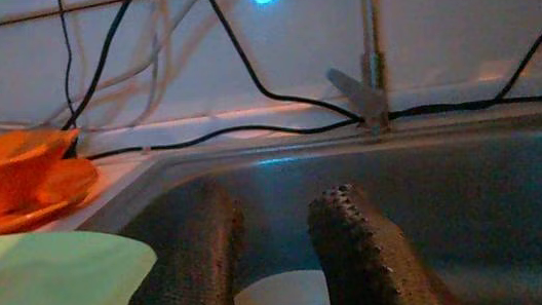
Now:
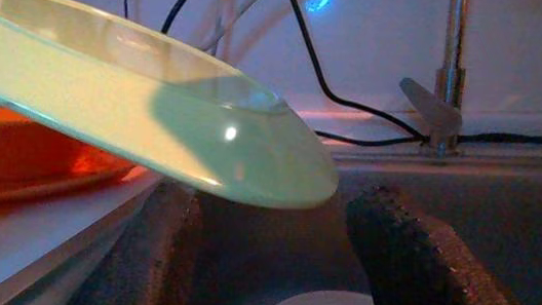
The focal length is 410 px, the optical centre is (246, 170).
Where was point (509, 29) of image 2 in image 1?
[418, 10]
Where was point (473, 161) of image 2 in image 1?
[402, 134]
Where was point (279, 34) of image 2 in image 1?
[214, 41]
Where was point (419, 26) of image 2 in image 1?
[338, 17]
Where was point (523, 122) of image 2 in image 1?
[444, 92]
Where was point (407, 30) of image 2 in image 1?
[328, 22]
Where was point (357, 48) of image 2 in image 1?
[287, 45]
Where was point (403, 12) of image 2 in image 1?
[323, 7]
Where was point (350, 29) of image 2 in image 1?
[278, 28]
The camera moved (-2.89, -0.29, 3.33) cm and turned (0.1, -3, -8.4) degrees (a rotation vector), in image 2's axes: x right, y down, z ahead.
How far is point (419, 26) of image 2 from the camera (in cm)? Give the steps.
In image 1: (338, 17)
Lens distortion: small
Without the rotation = (338, 17) rotated by (-0.1, 3, 8.4) degrees = (382, 32)
Disparity in x = 382 - 419 = -37 px
Pixels from centre = 382 - 246 = 136 px
Depth = (focal length * move right - pixels from centre * move ahead) / disparity = (410 * (-2.89) - 136 * 3.33) / (-37) = (-1184.9 - 452.88) / (-37) = -1637.78 / (-37) = 44.3 cm
